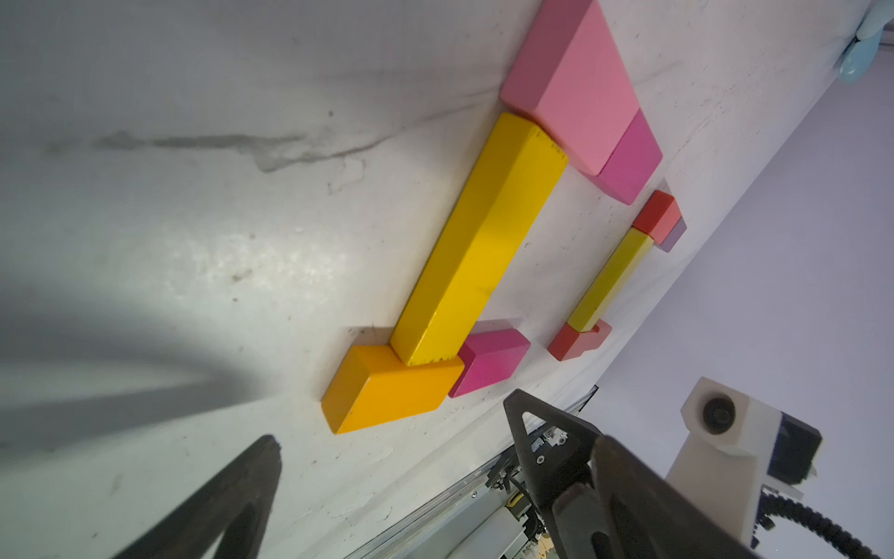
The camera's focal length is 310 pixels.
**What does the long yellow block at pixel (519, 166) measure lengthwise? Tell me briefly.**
Looks like 90mm.

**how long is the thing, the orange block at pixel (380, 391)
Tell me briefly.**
Best guess, 61mm.

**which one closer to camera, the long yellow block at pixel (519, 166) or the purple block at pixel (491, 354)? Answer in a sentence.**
The long yellow block is nearer the lens.

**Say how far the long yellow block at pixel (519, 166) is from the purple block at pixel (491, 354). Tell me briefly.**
~99mm

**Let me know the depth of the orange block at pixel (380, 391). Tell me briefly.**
118mm, roughly.

